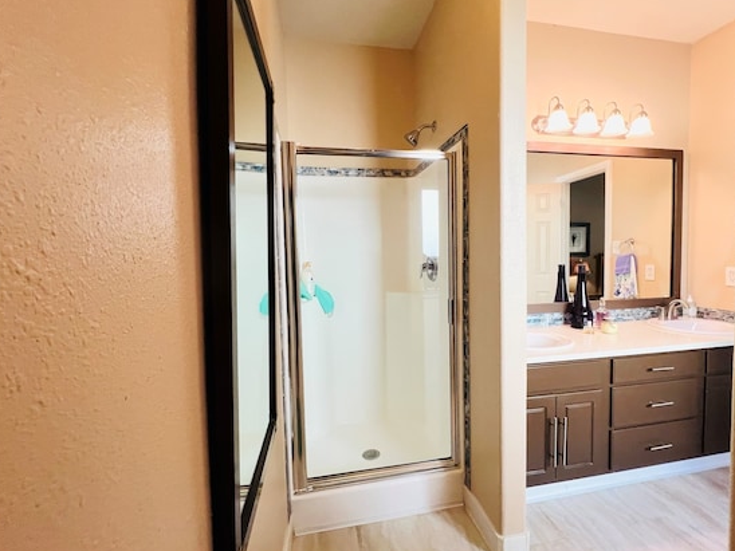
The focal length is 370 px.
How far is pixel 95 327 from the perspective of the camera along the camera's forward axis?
0.35 meters

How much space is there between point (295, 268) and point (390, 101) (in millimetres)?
1511

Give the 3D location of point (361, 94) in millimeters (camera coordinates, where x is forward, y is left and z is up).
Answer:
(2568, 33, 1278)

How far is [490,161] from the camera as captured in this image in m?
1.53

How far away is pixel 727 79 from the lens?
2200mm

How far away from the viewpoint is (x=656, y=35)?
232cm

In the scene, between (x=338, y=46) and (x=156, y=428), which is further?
(x=338, y=46)

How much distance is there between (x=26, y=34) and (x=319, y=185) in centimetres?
232

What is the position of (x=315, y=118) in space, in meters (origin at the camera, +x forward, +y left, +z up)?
(2.54, 0.35, 1.08)

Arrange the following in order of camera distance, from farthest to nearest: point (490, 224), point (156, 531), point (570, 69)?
1. point (570, 69)
2. point (490, 224)
3. point (156, 531)

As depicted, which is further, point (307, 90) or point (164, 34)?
point (307, 90)

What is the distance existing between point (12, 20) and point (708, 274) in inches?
132

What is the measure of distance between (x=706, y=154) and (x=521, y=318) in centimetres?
213

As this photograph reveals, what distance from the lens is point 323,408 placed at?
259cm

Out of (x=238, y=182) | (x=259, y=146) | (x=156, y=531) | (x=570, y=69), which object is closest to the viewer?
(x=156, y=531)

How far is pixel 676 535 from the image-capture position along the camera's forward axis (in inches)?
65.3

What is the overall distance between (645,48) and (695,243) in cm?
139

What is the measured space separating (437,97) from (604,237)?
1.49 m

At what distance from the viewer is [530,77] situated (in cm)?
226

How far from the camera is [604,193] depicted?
2398mm

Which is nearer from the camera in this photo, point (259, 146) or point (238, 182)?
point (238, 182)

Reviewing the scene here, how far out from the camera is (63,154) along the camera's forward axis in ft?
1.02

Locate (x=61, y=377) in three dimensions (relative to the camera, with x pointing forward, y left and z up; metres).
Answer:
(0.31, 0.24, -0.08)
